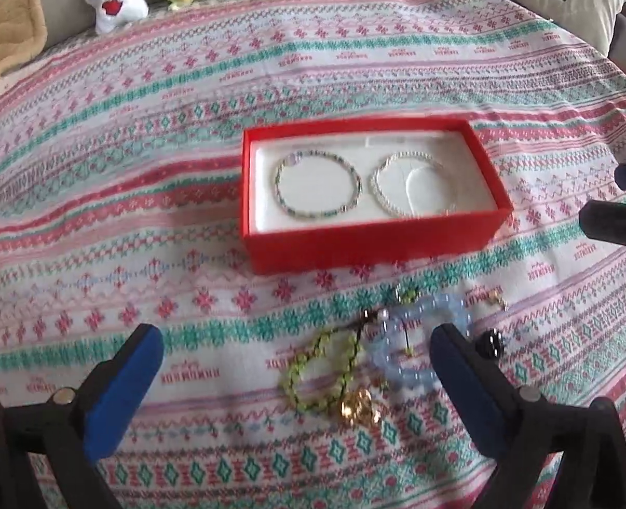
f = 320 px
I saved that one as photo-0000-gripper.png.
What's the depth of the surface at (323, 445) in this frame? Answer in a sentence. In camera coordinates, the surface at (323, 445) has a depth of 16.9 centimetres.
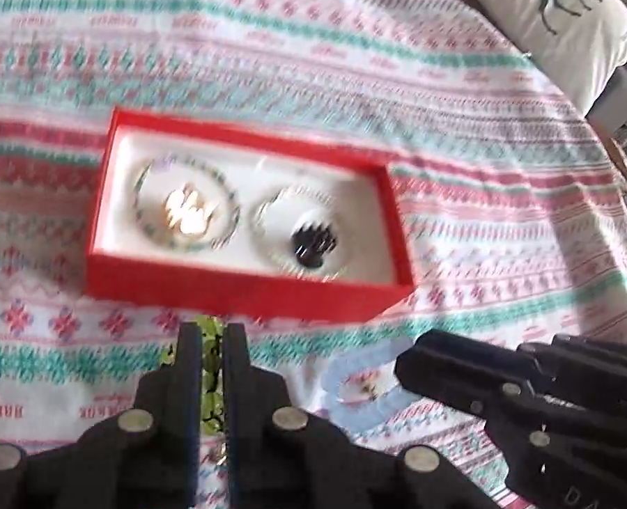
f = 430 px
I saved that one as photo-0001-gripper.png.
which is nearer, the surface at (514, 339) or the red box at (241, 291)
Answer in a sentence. Comparing how far the surface at (514, 339) and the red box at (241, 291) are from the camera, the nearer is the red box at (241, 291).
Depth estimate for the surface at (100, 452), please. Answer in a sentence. The estimated depth of the surface at (100, 452) from the camera is 6.5 centimetres.
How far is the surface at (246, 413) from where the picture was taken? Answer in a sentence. The distance between the lens and the surface at (246, 413) is 8.4 centimetres.
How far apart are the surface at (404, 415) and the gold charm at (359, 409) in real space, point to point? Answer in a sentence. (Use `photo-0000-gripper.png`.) The real-world distance between the surface at (404, 415) and the gold charm at (359, 409) is approximately 2.9 centimetres.
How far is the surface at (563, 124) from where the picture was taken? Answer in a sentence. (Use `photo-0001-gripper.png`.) The surface at (563, 124) lies at roughly 50.6 centimetres from the camera.
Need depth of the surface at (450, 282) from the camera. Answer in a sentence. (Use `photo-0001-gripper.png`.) Seen from the camera, the surface at (450, 282) lies at a depth of 33.6 centimetres.
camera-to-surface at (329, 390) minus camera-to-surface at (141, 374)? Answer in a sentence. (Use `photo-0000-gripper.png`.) How much farther the surface at (329, 390) is than the surface at (141, 374) from the camera: 10.2 centimetres.
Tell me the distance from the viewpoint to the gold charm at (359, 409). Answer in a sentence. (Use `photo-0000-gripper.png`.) The photo places the gold charm at (359, 409) at a depth of 18.2 centimetres.
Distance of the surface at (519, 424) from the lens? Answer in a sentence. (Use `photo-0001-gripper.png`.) From the lens, the surface at (519, 424) is about 11.8 centimetres away.
